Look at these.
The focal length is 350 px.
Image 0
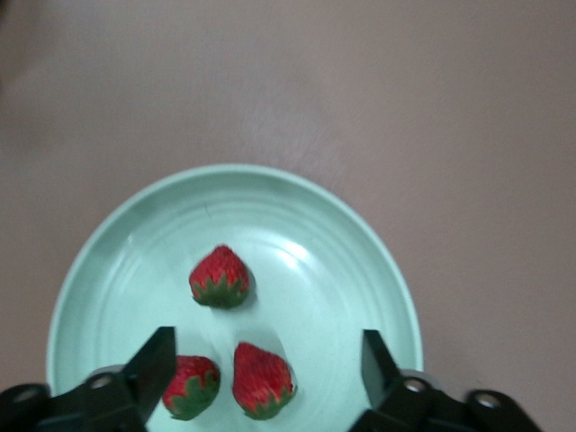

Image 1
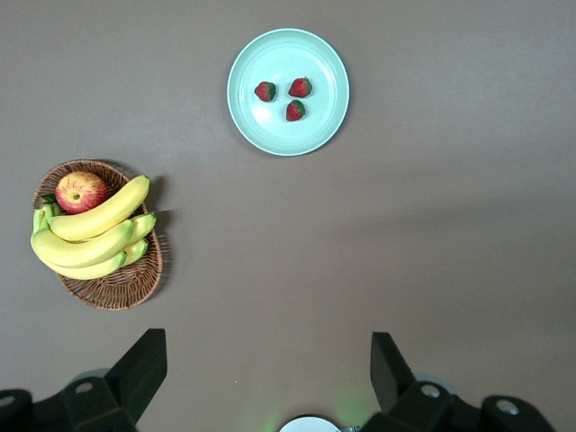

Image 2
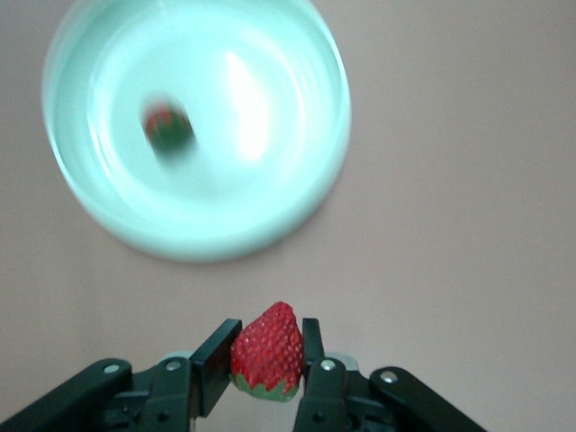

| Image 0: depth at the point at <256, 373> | 0.182 m |
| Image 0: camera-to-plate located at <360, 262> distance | 0.192 m |
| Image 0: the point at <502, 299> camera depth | 0.192 m |
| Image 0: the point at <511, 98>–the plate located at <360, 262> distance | 0.136 m |
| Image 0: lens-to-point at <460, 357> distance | 0.190 m |
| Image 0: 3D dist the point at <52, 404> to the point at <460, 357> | 0.187 m |
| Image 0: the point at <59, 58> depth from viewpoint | 0.254 m |
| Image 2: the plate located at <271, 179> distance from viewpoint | 0.245 m |
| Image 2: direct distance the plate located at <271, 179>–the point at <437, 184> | 0.122 m |
